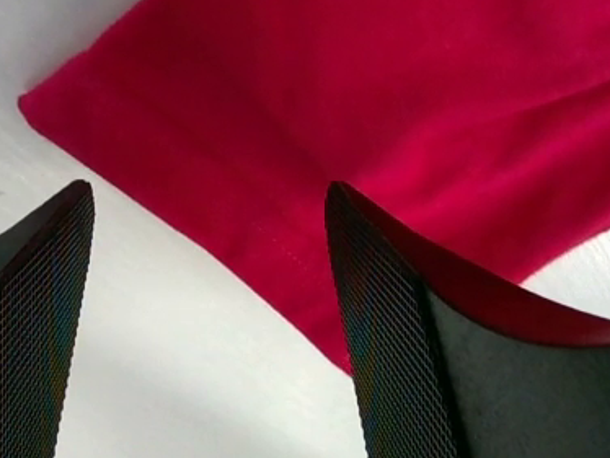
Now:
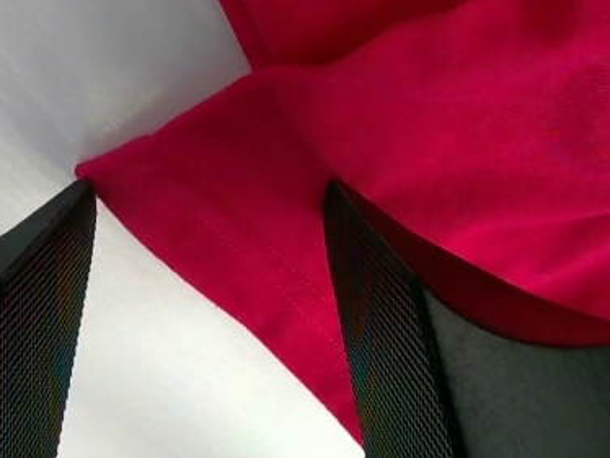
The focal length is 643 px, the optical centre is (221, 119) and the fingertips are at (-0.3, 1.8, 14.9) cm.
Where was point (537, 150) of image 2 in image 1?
[477, 34]
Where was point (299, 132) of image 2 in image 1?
[234, 31]
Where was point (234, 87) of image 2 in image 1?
out of view
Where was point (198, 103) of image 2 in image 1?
[126, 7]
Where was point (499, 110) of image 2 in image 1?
out of view
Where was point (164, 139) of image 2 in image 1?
[103, 54]
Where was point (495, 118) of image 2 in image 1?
[430, 2]
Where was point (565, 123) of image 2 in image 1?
[501, 1]
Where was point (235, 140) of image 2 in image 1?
[170, 45]
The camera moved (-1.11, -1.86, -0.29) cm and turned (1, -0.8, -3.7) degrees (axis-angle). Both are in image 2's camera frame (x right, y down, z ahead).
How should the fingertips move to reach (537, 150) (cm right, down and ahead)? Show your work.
Match in image 1: (477, 34)
Lens distortion: small
Without the rotation = (477, 34) rotated by (-1, 0.8, 3.7) degrees = (492, 62)
Shift in y = 62 - 150 = -88 px
Pixels from centre = 62 - 119 = -57 px
Depth = (focal length · move down - pixels from centre · move ahead) / shift = (643 · (-1.86) - (-57) · (-0.29)) / (-88) = (-1195.98 - 16.53) / (-88) = -1212.51 / (-88) = 13.8 cm
Right of the camera = (x - centre x) · depth / focal length = (537 - 221) · 13.8 / 643 = 6.8 cm
Down from the camera = (y - centre y) · depth / focal length = (150 - 119) · 13.8 / 643 = 0.7 cm
From the fingertips = (right, down, depth) - fingertips = (6.8, 0.7, 13.8) - (-0.3, 1.8, 14.9) = (7.1, -1.1, -1.1) cm
Between the fingers? no
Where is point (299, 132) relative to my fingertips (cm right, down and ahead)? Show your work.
Match in image 1: (234, 31)
Lens distortion: small
Without the rotation = (234, 31) rotated by (-1, 0.8, 3.7) degrees = (248, 44)
Shift in y = 44 - 132 = -88 px
Pixels from centre = 44 - 119 = -75 px
Depth = (focal length · move down - pixels from centre · move ahead) / shift = (643 · (-1.86) - (-75) · (-0.29)) / (-88) = (-1195.98 - 21.75) / (-88) = -1217.73 / (-88) = 13.8 cm
Right of the camera = (x - centre x) · depth / focal length = (299 - 221) · 13.8 / 643 = 1.7 cm
Down from the camera = (y - centre y) · depth / focal length = (132 - 119) · 13.8 / 643 = 0.3 cm
From the fingertips = (right, down, depth) - fingertips = (1.7, 0.3, 13.8) - (-0.3, 1.8, 14.9) = (2.0, -1.5, -1.1) cm
Between the fingers? maybe
